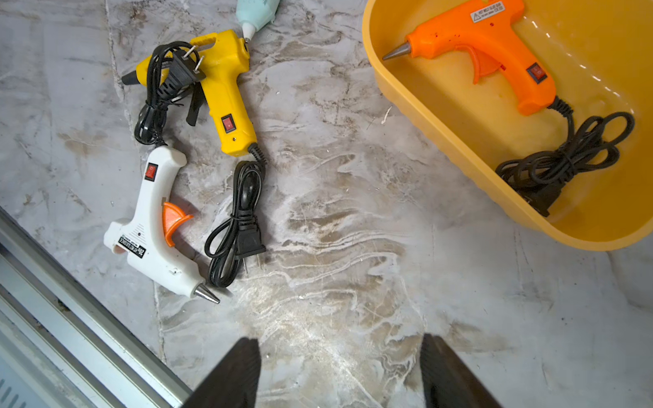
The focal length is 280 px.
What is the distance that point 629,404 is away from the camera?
8.72 inches

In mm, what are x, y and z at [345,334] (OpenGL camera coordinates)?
(18, -112, -260)

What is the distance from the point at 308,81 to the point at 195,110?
0.12 metres

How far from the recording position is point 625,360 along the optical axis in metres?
0.22

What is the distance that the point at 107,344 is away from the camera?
11.73 inches

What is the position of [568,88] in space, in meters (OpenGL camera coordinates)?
(0.219, 0.098, -0.236)

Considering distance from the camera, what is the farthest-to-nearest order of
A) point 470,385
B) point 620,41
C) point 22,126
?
point 22,126 → point 620,41 → point 470,385

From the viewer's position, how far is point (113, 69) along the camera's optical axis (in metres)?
0.31

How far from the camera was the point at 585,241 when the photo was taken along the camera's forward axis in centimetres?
17.6

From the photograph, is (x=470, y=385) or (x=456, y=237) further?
(x=456, y=237)

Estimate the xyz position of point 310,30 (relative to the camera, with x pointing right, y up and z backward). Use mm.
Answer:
(-16, 166, -280)

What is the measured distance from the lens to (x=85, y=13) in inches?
12.67

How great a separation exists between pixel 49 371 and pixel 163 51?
0.31m

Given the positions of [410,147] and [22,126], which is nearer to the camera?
[410,147]

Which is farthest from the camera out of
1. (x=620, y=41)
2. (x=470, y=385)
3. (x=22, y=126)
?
(x=22, y=126)

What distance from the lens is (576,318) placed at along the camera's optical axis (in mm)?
230

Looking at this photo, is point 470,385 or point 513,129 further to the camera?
point 513,129

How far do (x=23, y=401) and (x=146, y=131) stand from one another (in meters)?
0.28

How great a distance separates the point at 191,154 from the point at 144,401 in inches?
8.98

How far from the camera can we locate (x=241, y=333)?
0.28 m

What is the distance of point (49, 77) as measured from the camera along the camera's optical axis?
1.063 feet

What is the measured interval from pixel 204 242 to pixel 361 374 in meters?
0.19

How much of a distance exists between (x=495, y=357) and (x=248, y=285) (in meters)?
0.23
